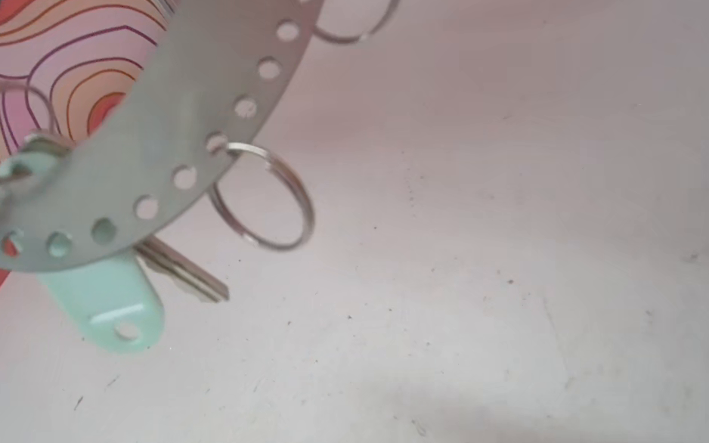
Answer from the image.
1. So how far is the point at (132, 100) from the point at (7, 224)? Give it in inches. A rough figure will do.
1
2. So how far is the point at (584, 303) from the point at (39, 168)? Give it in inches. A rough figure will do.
8
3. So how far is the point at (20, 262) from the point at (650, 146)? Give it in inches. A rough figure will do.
9
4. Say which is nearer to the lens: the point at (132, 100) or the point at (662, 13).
point at (132, 100)
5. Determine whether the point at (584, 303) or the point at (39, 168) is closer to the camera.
point at (39, 168)
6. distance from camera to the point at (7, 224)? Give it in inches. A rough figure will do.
3
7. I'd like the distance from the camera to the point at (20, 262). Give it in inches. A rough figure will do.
3
